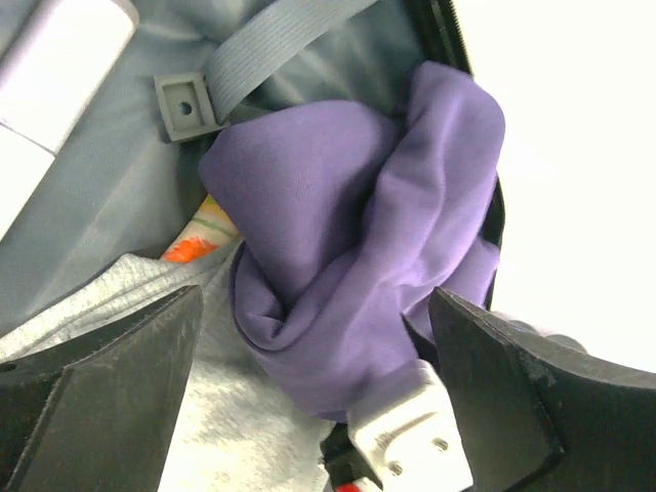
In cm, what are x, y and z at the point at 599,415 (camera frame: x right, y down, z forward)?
(4.3, 2.5, 6.1)

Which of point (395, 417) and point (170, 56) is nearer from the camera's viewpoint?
point (395, 417)

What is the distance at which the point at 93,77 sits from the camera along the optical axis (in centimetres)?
16.6

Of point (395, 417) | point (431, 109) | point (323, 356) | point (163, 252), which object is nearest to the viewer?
point (395, 417)

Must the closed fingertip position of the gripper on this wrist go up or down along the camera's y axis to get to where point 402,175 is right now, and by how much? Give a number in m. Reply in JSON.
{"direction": "up", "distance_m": 0.052}

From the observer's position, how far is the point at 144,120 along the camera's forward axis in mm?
186

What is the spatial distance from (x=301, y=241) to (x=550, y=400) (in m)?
0.12

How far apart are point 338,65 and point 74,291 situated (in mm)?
173

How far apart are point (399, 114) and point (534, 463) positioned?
19.7 cm

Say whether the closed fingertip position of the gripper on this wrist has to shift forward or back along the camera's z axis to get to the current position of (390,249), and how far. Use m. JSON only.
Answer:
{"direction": "forward", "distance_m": 0.026}

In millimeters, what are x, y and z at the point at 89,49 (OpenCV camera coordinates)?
(-94, -81, 162)

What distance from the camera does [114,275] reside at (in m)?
0.19

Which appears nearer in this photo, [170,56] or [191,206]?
[170,56]

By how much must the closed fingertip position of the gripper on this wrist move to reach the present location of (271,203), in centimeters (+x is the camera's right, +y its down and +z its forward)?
(-2.0, -3.8, 2.6)

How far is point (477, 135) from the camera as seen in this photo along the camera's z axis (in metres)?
0.20

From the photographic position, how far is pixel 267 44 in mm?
182

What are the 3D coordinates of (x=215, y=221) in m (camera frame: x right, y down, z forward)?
(-0.058, -0.016, 0.225)

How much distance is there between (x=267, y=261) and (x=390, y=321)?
6.2 centimetres

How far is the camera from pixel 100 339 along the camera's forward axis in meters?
0.09

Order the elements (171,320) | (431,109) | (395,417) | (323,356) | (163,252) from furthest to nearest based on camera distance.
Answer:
1. (163,252)
2. (431,109)
3. (323,356)
4. (395,417)
5. (171,320)

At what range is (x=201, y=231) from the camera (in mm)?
221

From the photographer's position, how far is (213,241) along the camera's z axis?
0.730 feet

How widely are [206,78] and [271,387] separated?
0.16 metres

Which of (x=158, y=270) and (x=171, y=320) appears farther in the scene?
(x=158, y=270)

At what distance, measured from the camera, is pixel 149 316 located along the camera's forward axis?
10.9cm

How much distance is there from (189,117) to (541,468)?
0.619ft

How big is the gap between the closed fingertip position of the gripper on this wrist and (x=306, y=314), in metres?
0.03
